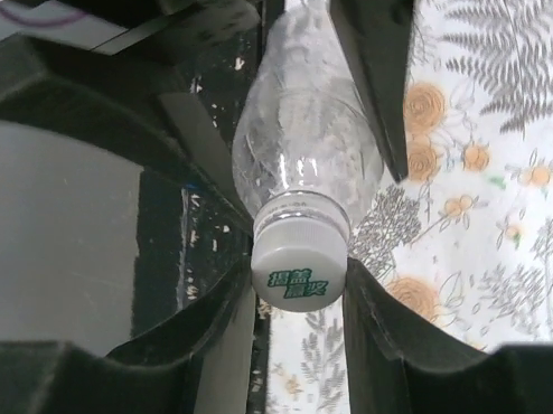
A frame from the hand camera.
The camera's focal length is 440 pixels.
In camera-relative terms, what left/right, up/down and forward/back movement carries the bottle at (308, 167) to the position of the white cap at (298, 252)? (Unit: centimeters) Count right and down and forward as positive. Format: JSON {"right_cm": -0.3, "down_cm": 2.6, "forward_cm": -2.4}
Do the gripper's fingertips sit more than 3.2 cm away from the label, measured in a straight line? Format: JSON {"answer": false}
